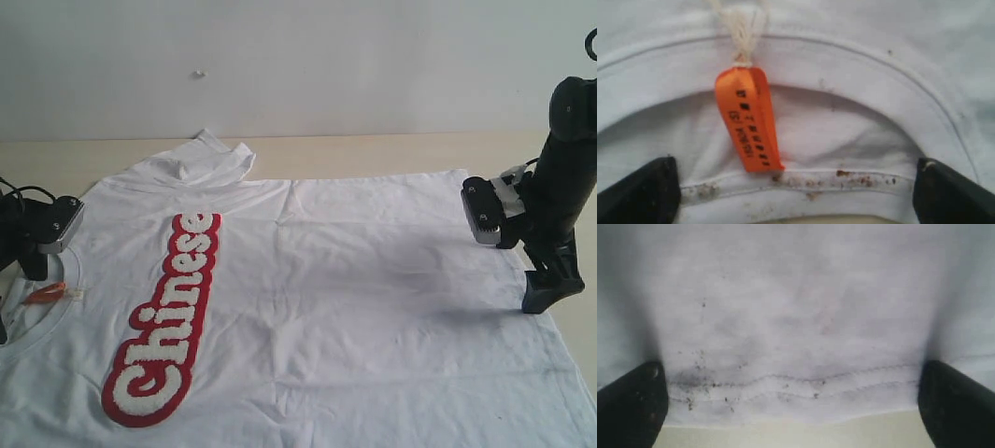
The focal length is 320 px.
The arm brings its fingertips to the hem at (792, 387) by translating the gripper 1 mm left, 1 mm down and 1 mm forward.
